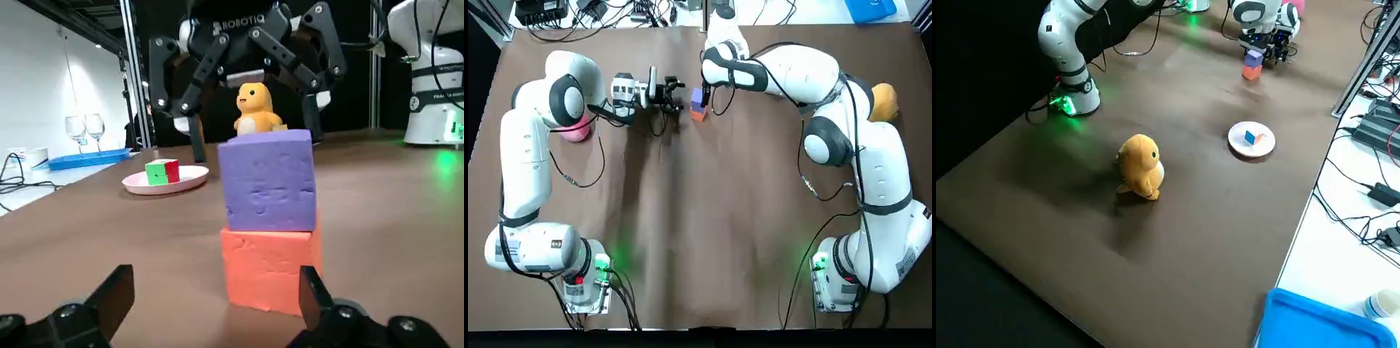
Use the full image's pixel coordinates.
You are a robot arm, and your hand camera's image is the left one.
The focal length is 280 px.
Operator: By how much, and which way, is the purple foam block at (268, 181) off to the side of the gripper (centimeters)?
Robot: The TCP must translate sideways to align with the purple foam block at (268, 181), by 3.1 centimeters to the right.
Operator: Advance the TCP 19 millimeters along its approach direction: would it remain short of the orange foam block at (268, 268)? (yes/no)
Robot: yes
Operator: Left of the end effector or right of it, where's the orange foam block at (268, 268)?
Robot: Measured against the claw, the orange foam block at (268, 268) lies right.
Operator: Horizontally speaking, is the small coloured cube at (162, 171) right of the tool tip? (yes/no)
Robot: no
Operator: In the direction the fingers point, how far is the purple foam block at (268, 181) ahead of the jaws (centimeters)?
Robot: The purple foam block at (268, 181) lies ahead of the gripper tips, along the gripper axis, by 3.7 centimeters.
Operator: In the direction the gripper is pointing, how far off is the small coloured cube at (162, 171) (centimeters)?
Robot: Along the tool axis, the small coloured cube at (162, 171) sits beyond the tool tip by 40.9 centimeters.
